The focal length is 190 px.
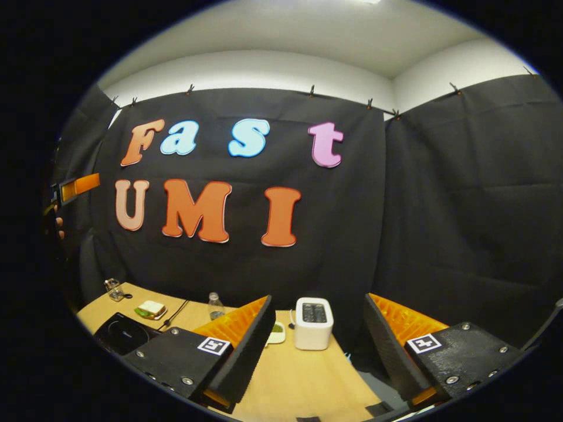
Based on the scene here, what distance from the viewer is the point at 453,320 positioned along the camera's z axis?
1.006ft

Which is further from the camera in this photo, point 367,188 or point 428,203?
point 367,188

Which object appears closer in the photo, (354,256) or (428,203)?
(428,203)

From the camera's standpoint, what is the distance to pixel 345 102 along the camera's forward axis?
815 mm

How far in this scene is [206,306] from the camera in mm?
725

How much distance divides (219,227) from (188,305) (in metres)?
0.457

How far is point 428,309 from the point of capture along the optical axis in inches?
16.75

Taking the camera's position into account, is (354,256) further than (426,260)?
Yes

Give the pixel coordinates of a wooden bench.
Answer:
(299, 381)

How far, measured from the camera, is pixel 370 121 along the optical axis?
32.44 inches

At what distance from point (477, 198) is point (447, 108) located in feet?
1.549

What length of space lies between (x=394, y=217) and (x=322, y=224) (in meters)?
0.337

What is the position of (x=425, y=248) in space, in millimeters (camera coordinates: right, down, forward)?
(526, 159, 531)

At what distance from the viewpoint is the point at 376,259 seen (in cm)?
79.8

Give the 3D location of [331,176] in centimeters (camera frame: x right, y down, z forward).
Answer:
(22.5, -18.3, 81.9)

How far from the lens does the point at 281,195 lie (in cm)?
80.3

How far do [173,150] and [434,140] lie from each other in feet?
3.886

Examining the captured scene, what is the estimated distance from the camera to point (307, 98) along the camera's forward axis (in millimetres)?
808
